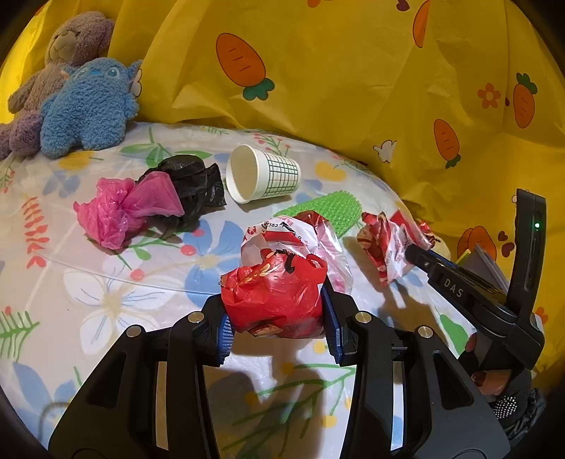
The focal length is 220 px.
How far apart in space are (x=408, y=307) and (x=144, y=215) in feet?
0.98

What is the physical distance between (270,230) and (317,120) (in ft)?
1.16

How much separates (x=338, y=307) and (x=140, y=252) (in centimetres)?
16.4

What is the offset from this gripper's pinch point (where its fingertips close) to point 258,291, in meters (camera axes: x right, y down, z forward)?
(-0.009, -0.007, -0.043)

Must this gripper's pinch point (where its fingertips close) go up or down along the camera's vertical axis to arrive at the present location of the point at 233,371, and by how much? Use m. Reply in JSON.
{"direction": "down", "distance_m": 0.064}

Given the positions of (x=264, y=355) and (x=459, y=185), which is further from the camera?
(x=459, y=185)

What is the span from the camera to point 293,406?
0.11 meters

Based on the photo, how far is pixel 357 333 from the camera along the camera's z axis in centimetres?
7.0

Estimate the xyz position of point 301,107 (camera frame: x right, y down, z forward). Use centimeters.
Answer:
(4.3, -23.6, 38.5)

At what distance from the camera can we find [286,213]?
238 millimetres

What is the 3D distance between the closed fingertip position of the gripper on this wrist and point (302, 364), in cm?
7.1

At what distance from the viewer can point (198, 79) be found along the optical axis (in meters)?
0.31

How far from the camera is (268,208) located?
0.876 ft

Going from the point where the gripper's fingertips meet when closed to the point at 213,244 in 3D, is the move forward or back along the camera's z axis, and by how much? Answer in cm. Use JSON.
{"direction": "forward", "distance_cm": 6.6}

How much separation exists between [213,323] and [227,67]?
0.44 meters

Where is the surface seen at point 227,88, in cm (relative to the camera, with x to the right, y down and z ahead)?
(-10.5, -27.8, 36.5)

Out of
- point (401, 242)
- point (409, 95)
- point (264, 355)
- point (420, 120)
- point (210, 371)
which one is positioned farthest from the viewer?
point (420, 120)

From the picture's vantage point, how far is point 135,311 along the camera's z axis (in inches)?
4.78

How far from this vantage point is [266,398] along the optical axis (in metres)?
0.11

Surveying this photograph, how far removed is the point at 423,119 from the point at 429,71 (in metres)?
0.13

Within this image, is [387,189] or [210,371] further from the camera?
[387,189]

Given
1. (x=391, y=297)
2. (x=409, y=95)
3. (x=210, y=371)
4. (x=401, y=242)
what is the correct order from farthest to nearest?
(x=409, y=95), (x=391, y=297), (x=401, y=242), (x=210, y=371)

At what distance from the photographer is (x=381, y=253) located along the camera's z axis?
0.21m

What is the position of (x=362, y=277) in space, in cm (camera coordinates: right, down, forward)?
(9.5, 6.0, 22.8)

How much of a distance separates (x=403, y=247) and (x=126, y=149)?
388 millimetres

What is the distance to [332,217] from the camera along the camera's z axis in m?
0.25

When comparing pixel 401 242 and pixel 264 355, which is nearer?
pixel 264 355
